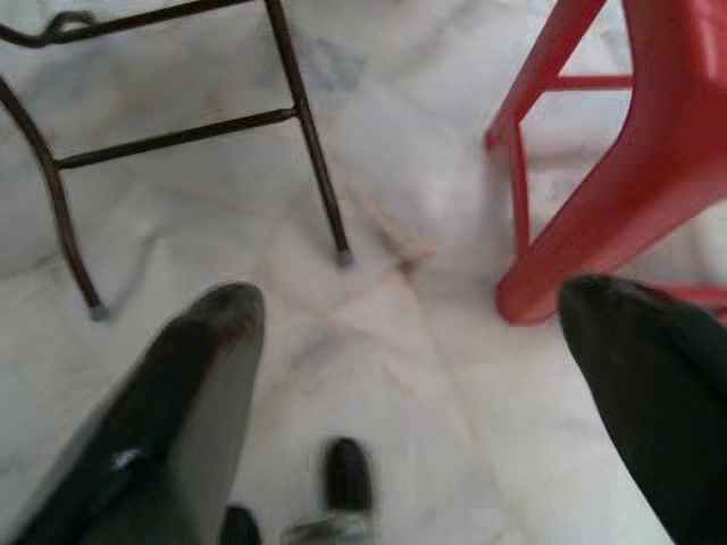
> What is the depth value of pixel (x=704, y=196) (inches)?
12.3 inches
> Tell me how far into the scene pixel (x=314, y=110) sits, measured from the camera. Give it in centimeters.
81.7 centimeters
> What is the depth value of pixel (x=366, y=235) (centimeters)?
74.1 centimeters
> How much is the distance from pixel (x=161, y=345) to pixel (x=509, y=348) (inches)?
26.1 inches
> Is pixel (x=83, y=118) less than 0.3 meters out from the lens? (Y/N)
N
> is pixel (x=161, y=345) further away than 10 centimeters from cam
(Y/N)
N
